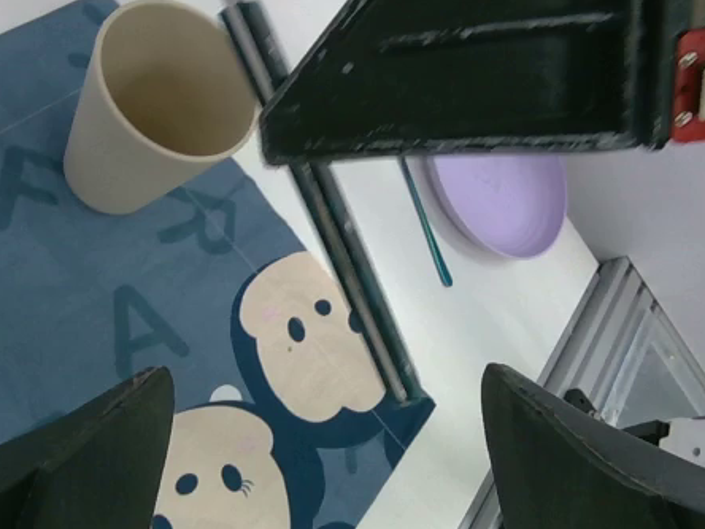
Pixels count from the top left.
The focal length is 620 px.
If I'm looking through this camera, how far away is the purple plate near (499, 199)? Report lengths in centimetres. It's 65.3 cm away.
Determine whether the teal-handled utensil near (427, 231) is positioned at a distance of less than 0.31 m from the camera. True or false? False
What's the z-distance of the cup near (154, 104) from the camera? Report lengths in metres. It's about 0.383 m away.
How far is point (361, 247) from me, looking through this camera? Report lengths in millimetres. Roughly 168 mm.
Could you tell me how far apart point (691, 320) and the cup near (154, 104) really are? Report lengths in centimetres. About 70.0 cm apart.
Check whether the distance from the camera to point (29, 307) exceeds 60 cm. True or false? False
